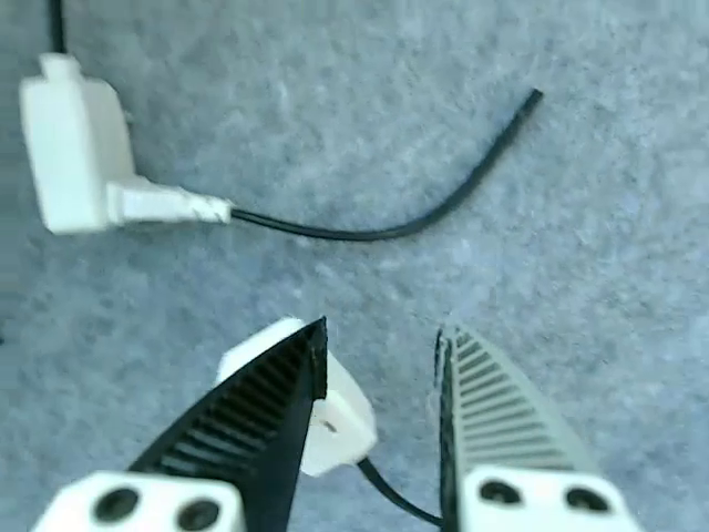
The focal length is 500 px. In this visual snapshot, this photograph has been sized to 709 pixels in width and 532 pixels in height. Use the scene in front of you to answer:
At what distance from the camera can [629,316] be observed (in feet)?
0.634

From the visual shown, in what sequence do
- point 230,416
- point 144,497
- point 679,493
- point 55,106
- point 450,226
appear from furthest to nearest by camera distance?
point 679,493 → point 450,226 → point 55,106 → point 230,416 → point 144,497

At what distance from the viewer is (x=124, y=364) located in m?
0.211

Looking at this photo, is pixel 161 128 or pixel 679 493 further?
pixel 679 493

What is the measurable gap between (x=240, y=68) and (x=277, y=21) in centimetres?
1.9

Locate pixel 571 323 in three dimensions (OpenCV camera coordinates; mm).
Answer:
(84, 22, 195)

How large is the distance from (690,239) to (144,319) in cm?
21.0

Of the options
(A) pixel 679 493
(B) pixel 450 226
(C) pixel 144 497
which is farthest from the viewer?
(A) pixel 679 493

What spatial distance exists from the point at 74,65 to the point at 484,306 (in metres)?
0.161

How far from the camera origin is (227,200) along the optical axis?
0.607 feet

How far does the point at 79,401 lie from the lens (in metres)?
0.218

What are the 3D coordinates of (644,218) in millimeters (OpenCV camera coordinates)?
(104, -17, 180)

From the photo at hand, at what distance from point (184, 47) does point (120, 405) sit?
5.86 inches

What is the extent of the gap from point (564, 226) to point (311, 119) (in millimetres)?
99

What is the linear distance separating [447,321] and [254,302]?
77 millimetres

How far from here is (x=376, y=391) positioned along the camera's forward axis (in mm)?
210

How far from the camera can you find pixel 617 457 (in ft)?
0.708

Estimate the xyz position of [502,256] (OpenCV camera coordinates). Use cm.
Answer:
(5.6, -0.4, 18.8)

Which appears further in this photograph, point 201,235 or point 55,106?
point 201,235

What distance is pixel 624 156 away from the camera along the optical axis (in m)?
0.174

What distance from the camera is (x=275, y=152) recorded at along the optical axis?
7.05 inches

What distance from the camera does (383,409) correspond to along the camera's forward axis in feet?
0.698
